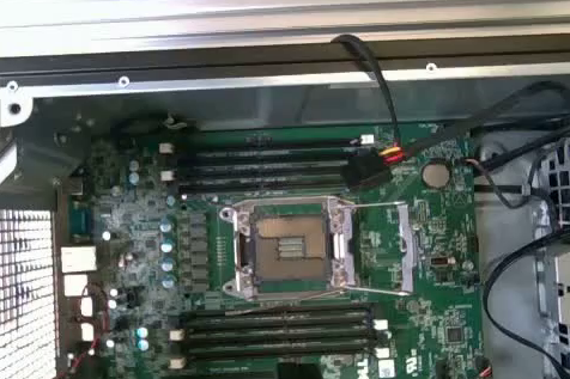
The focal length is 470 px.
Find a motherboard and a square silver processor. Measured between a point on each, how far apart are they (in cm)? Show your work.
Motherboard: pixel (243, 263), depth ≈ 35.8 cm
Square silver processor: pixel (289, 248), depth ≈ 35.9 cm
Difference across the image ≈ 3.6 cm
Depth difference = 35.9 - 35.8 = 0.1 cm
Distance = √(difference across the image² + depth difference²) = √(3.6² + 0.1²) = 3.6 cm
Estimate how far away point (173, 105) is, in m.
0.291
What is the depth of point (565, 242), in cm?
34.1
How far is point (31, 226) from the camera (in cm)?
29.5
